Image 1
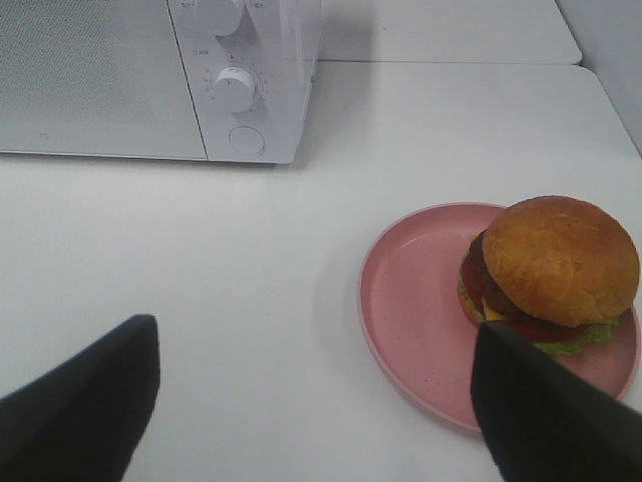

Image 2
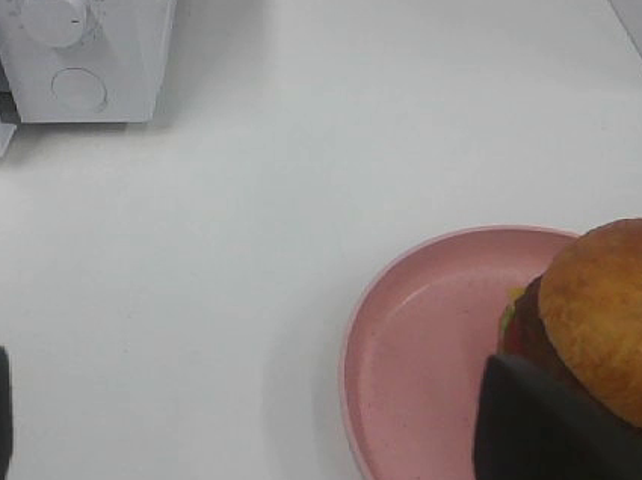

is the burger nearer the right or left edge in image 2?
Right

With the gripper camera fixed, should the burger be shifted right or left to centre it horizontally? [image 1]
Left

